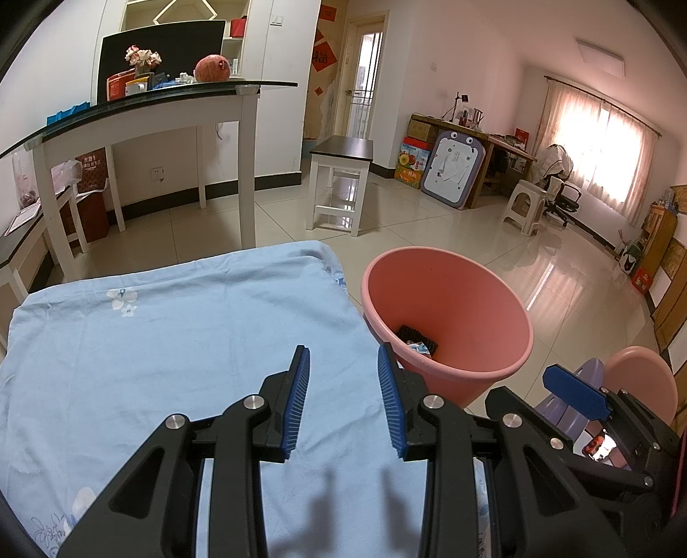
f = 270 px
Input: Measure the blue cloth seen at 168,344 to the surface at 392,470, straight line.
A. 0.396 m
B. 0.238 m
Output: B
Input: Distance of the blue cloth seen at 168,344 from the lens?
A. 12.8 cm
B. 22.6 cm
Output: B
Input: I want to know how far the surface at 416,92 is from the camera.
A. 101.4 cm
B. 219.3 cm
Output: B
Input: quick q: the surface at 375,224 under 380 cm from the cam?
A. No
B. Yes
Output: B
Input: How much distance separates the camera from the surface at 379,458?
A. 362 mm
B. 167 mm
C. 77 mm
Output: B
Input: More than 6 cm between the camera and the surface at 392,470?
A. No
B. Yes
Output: B
